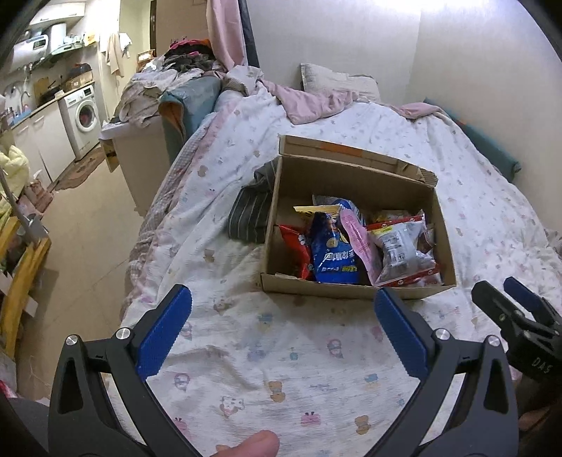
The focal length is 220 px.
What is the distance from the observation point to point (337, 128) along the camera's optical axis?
75.6cm

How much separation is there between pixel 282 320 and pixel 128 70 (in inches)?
141.19

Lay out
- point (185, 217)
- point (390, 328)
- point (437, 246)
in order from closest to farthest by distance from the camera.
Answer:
point (390, 328)
point (437, 246)
point (185, 217)

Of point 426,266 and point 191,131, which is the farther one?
point 191,131

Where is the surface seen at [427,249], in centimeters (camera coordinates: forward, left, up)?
(27.8, -22.2, -3.6)

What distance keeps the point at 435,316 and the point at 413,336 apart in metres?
0.314

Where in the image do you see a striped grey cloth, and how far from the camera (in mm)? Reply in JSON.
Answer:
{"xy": [251, 210], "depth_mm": 368}

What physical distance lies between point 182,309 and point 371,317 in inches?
10.91

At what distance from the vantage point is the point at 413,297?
0.929 feet

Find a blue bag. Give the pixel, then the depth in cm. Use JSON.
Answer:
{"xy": [334, 253], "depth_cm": 24.4}

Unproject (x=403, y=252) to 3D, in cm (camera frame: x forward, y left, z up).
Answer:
(24.8, -15.6, -3.4)

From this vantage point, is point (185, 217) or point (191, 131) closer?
point (185, 217)

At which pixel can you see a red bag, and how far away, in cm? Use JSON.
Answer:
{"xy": [297, 246], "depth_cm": 26.6}

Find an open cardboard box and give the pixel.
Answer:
(355, 292)

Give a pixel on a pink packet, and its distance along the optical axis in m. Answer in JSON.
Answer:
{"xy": [357, 235], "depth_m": 0.283}

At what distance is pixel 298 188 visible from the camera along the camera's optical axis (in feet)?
1.220

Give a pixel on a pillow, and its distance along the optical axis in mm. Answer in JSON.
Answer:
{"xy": [337, 82], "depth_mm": 1283}

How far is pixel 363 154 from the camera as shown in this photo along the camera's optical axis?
47.4 centimetres

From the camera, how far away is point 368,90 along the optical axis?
4.278 feet

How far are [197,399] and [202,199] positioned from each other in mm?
349

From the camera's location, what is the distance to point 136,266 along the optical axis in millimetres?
353

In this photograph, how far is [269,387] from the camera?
20.3 centimetres

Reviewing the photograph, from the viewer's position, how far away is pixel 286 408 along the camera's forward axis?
0.184m
